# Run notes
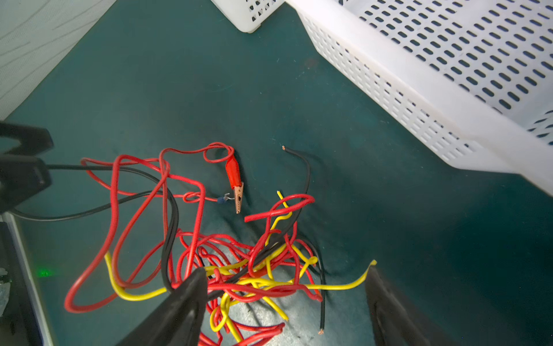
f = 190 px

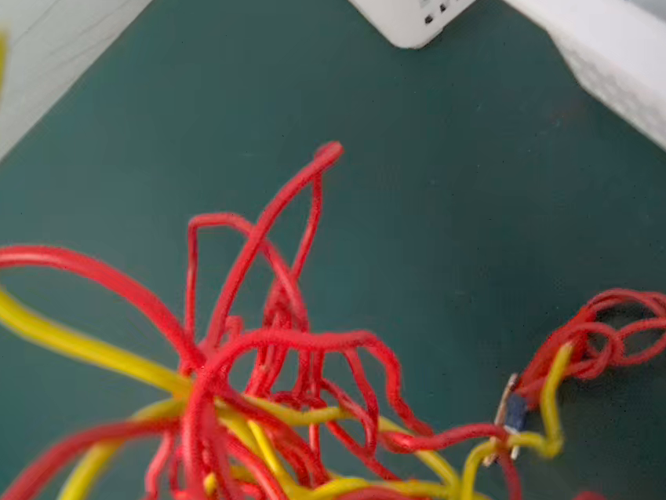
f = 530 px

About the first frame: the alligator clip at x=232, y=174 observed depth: 21.1 cm
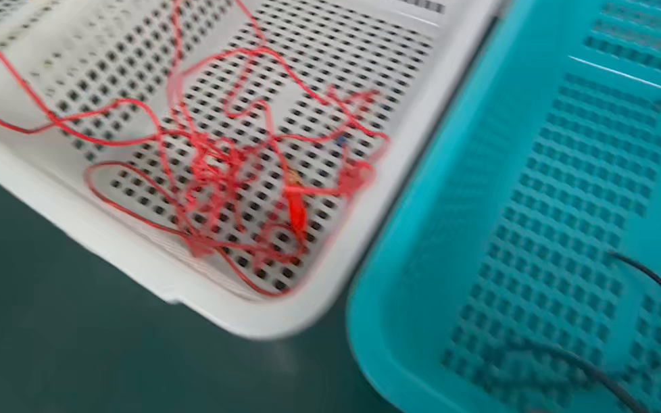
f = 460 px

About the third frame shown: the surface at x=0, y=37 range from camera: 29.3 cm
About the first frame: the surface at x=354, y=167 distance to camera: 19.0 cm
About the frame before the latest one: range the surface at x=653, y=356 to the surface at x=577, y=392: 2.9 cm
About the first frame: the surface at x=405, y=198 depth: 17.2 cm
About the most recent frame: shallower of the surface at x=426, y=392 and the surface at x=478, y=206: the surface at x=426, y=392
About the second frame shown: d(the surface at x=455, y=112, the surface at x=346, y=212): 7.8 cm
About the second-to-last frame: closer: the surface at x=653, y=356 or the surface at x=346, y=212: the surface at x=653, y=356
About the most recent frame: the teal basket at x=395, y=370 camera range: 19.1 cm
